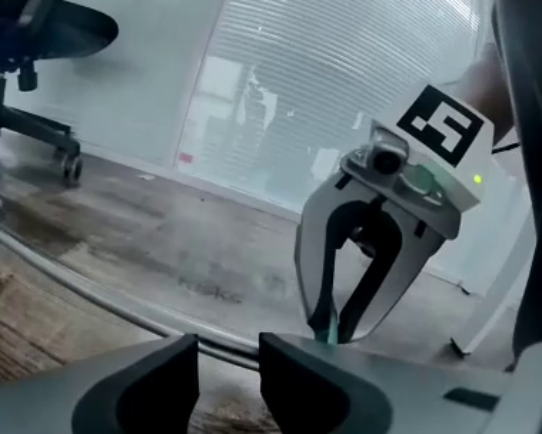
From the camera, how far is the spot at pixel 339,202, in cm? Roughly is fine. 16 centimetres.
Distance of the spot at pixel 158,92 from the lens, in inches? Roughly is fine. 28 inches.
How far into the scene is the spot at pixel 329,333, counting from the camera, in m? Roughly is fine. 0.12 metres.
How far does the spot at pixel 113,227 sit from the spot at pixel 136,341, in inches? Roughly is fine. 10 inches.
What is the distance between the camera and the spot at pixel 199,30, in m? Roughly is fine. 0.65 metres.
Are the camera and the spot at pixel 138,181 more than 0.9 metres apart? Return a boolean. False
